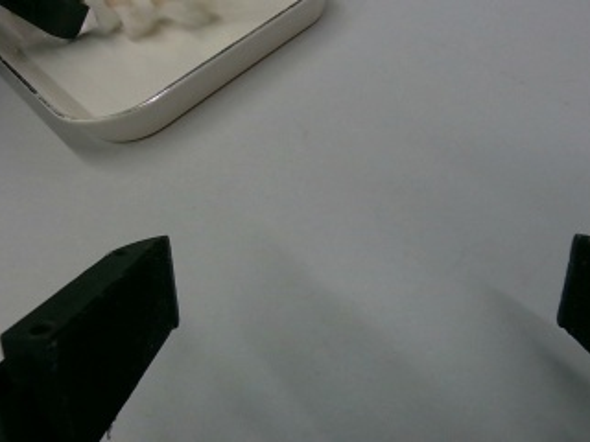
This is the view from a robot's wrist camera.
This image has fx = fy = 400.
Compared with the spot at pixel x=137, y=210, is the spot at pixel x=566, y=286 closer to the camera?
Yes
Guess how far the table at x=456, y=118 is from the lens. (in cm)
14.9 centimeters
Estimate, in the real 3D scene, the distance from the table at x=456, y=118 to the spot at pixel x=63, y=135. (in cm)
16.9 centimeters
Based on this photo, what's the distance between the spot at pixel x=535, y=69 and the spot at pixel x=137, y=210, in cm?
16.8 centimeters
